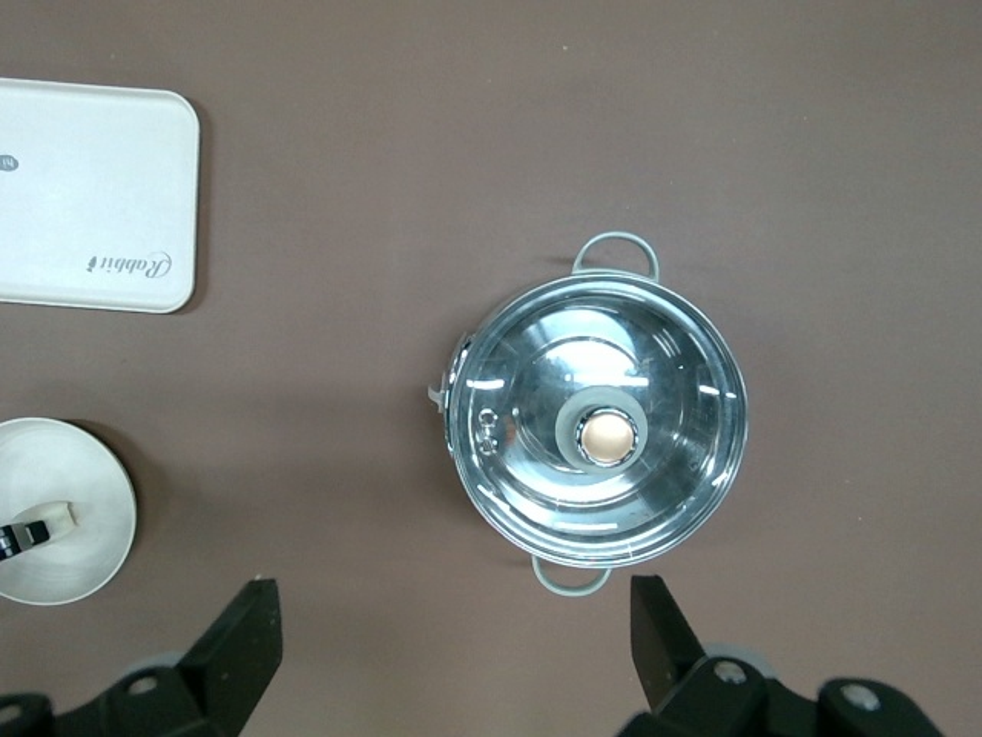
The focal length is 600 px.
Could you work out how far sideways the hand needs to shift to line up with the pot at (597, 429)? [cm] Just the number. Use signs: + is left. -> -8.7
Is the pot beyond where the jaws end up after a 18 cm advance along their pointing direction? Return a boolean. -> True
